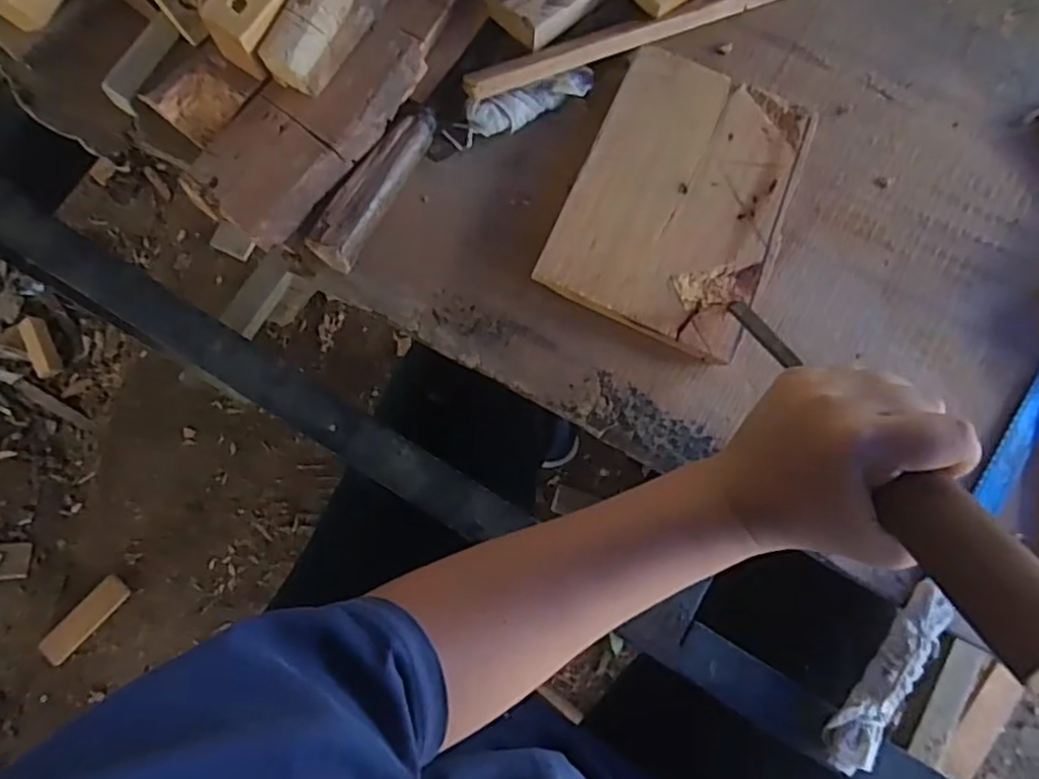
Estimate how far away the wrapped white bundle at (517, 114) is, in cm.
46.0
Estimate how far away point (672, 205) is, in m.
0.435
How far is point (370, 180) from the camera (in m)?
0.427
